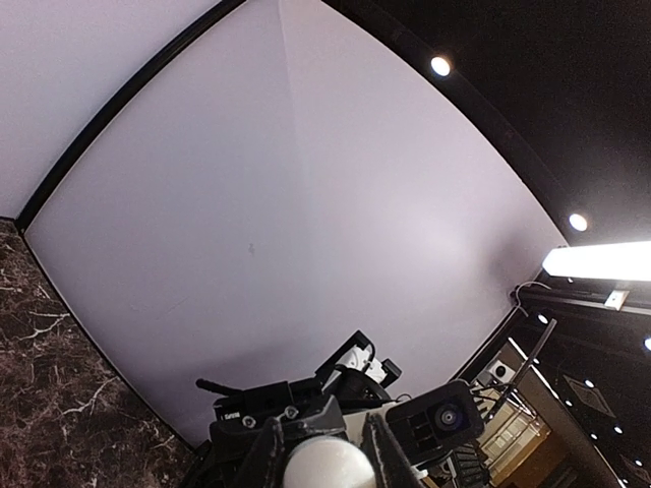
Prompt: What is the distance between the camera and the surface at <579, 452>?
Response: Approx. 362.7 centimeters.

Prompt: Can you see whether the surface at <304, 47> or the surface at <475, 418> is farther from the camera?
Response: The surface at <304, 47>.

Prompt: I'm wondering how far the surface at <401, 196> is from the surface at <460, 71>.
Response: Approx. 208.4 centimeters.

Prompt: How far does the surface at <475, 418> sit from the surface at <572, 31>?
Response: Approx. 217.9 centimeters.

